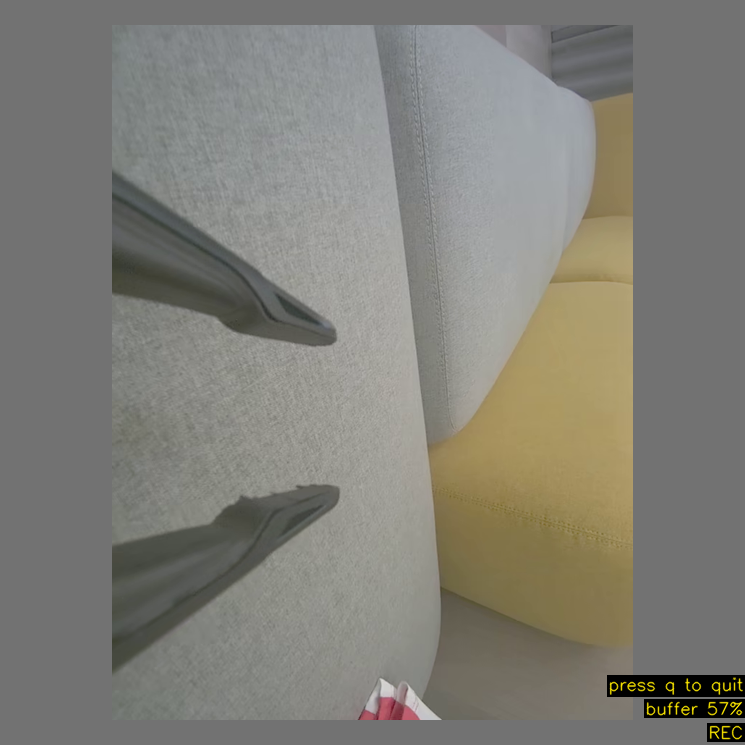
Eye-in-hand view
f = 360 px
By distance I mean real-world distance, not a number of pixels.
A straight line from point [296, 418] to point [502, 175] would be 0.503 m long.
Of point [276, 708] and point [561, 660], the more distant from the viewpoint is point [561, 660].
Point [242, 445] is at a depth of 0.149 m.
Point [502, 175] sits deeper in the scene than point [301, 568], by 0.336 m.
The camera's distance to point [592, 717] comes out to 0.490 m.
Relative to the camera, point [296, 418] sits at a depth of 0.177 m.
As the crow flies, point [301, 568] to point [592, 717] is 0.661 m.
